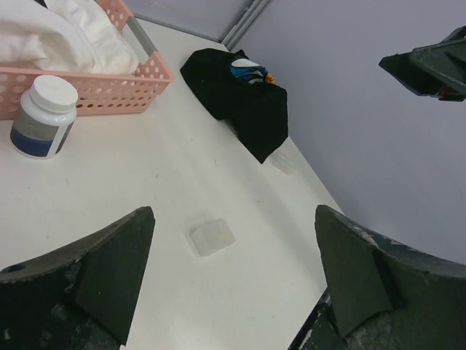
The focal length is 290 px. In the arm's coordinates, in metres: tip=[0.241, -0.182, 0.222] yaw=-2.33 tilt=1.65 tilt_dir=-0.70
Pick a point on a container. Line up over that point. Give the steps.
Container: at (46, 117)
Going straight down, the gripper lands at: (97, 322)
Offset right in the image ≈ -0.125 m
Offset up in the image ≈ 0.146 m
Image right, in the arm's axes = (cos(yaw), sin(yaw)) = (cos(-2.33), sin(-2.33)) = (-0.688, -0.725)
Image up, in the arm's axes = (-sin(yaw), cos(yaw)) = (0.725, -0.688)
Move = offset right × image right + offset up × image up = -0.125 × (-0.688, -0.725) + 0.146 × (0.725, -0.688) = (0.192, -0.010) m
Goal = tip + move = (0.241, -0.182) + (0.192, -0.010) = (0.433, -0.192) m
Length of the move = √(0.192² + (-0.010)²) = 0.192 m
Already lined up (within 0.02 m)? 0.192 ≥ 0.02, so no
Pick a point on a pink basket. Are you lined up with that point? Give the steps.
Pink basket: at (104, 94)
Going straight down, the gripper lands at: (97, 322)
Offset right in the image ≈ -0.095 m, ignoring height (the point only appears right of the landing spot because of the viewpoint)
Offset up in the image ≈ 0.248 m
Image right, in the arm's axes = (cos(yaw), sin(yaw)) = (cos(-2.33), sin(-2.33)) = (-0.688, -0.725)
Image up, in the arm's axes = (-sin(yaw), cos(yaw)) = (0.725, -0.688)
Move = offset right × image right + offset up × image up = -0.095 × (-0.688, -0.725) + 0.248 × (0.725, -0.688) = (0.245, -0.102) m
Goal = tip + move = (0.241, -0.182) + (0.245, -0.102) = (0.486, -0.284) m
Length of the move = √(0.245² + (-0.102)²) = 0.265 m
Lined up (within 0.02 m)? 0.265 ≥ 0.02, so no
